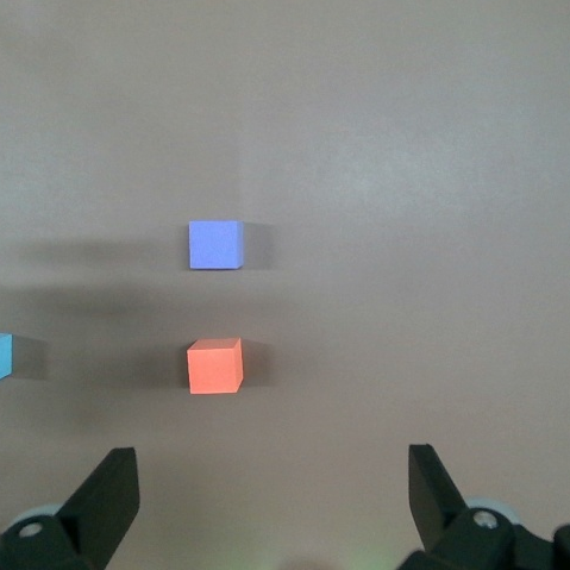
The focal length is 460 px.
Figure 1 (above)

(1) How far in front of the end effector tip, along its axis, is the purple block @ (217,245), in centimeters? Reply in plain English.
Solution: Estimated 43.0 cm.
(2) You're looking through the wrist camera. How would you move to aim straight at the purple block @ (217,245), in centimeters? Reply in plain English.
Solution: Needs 9.5 cm left and 6.2 cm up to point at the purple block @ (217,245).
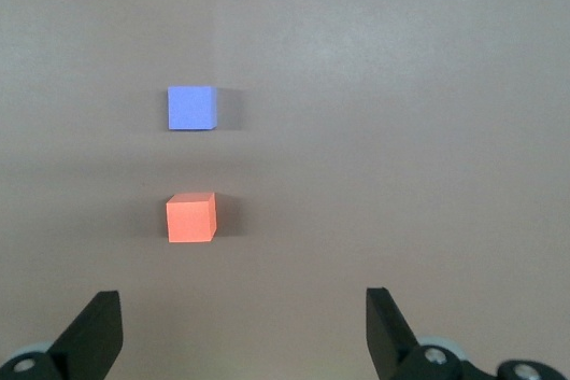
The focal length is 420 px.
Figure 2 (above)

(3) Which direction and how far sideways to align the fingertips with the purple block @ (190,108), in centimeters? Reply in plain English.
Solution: 9.8 cm left or so.
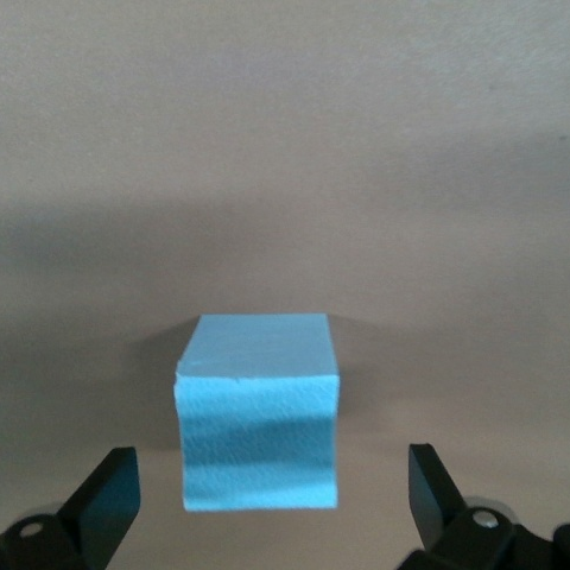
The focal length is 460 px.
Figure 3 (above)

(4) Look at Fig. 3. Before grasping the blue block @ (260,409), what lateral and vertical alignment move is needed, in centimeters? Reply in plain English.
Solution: Go 0.3 cm left and 2.2 cm up.
